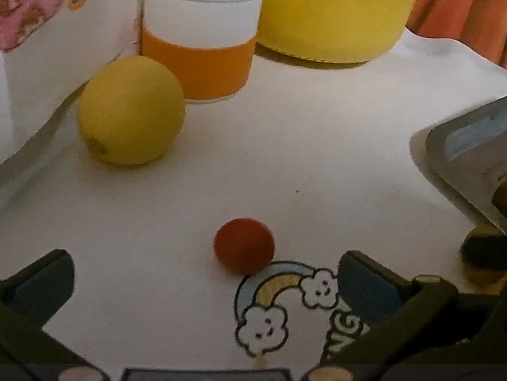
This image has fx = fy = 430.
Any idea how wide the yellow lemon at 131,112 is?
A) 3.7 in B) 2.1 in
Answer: B
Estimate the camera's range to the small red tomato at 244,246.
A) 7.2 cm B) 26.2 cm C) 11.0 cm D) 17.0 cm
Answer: D
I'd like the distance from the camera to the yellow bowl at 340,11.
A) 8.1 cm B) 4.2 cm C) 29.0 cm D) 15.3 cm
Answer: C
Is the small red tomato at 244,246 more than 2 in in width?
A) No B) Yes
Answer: A
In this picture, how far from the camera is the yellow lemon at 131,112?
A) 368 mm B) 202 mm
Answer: B
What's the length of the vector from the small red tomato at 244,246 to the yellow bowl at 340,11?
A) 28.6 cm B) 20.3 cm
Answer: B
